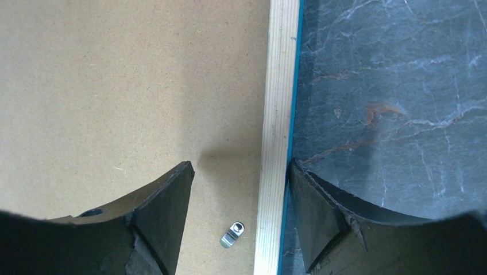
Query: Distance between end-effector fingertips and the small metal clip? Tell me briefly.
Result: Right now, the small metal clip is 48 mm from the gripper tips.
